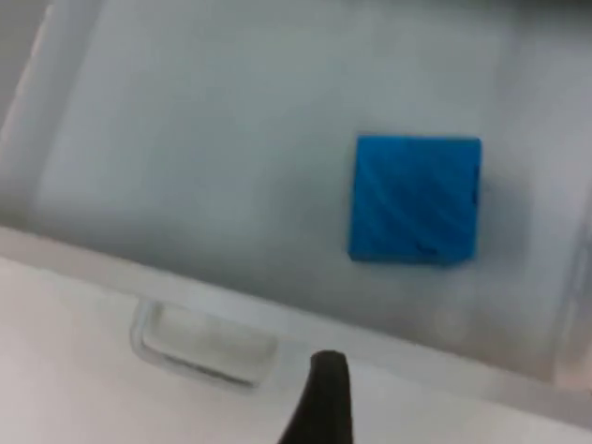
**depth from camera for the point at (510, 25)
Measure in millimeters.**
It's about 284 millimeters away.

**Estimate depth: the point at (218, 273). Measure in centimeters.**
Roughly 29.1 centimeters.

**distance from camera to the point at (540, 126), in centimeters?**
Maybe 30.3 centimeters.

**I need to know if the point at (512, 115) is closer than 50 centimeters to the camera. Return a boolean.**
True

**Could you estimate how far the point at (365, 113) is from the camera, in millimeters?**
Looks like 314 millimeters.

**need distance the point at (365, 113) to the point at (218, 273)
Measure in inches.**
About 4.6 inches, straight-line.

